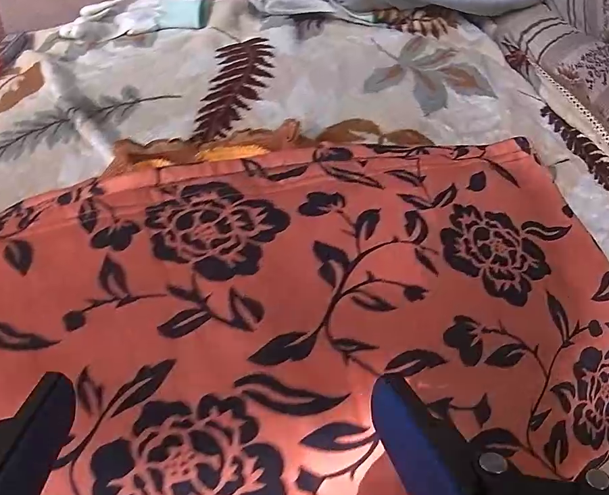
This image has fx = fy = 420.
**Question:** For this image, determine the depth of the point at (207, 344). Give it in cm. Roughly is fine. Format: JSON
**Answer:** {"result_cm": 18}

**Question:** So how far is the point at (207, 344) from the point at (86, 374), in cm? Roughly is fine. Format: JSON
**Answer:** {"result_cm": 6}

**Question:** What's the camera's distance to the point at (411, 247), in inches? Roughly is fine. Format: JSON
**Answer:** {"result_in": 9}

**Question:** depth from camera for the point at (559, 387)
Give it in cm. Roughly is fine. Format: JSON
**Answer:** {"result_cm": 19}

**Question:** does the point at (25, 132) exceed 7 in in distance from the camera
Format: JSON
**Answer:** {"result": true}

